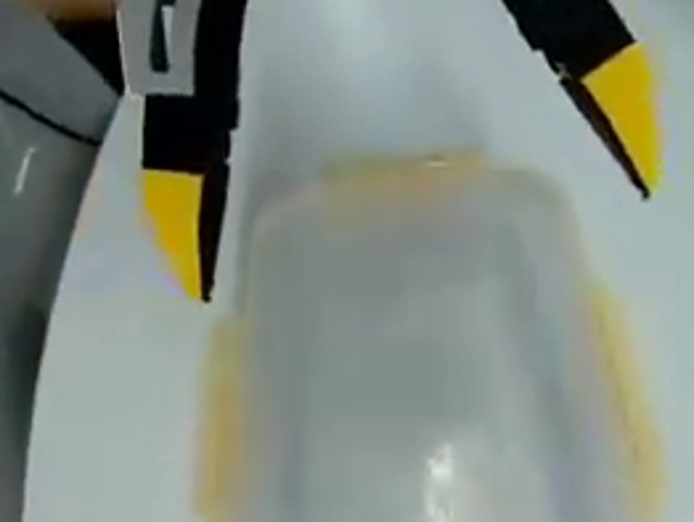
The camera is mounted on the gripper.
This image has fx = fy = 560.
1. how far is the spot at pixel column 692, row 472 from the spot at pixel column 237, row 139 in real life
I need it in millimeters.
about 310 mm
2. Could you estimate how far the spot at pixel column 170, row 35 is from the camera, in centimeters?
about 14.3 cm
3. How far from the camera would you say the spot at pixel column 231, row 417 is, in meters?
about 0.224 m
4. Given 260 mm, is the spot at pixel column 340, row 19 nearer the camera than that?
no
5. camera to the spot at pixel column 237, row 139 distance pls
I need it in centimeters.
about 34.9 cm
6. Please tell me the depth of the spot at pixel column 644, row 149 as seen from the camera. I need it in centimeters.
about 14.4 cm
